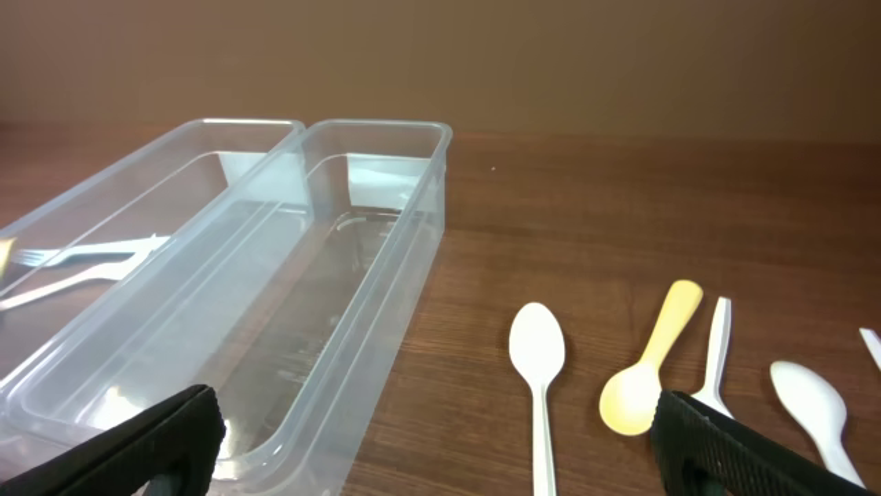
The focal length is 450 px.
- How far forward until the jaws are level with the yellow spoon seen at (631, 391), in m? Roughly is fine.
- ~0.13 meters
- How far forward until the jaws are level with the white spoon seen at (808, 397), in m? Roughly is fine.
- ~0.13 meters
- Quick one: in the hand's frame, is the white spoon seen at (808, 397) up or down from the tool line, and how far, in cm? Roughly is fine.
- 12 centimeters down
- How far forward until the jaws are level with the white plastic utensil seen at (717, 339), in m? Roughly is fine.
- ~0.18 meters
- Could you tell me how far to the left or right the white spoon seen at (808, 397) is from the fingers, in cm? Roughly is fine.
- 22 centimeters right
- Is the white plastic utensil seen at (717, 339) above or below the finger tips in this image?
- above
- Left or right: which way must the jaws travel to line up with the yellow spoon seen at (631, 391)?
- right
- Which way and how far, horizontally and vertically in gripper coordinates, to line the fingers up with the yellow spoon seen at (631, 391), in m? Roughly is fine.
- 0.11 meters right, 0.12 meters down
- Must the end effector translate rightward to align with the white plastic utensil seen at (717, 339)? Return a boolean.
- true
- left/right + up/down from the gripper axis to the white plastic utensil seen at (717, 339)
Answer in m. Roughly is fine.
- 0.19 meters right, 0.11 meters down
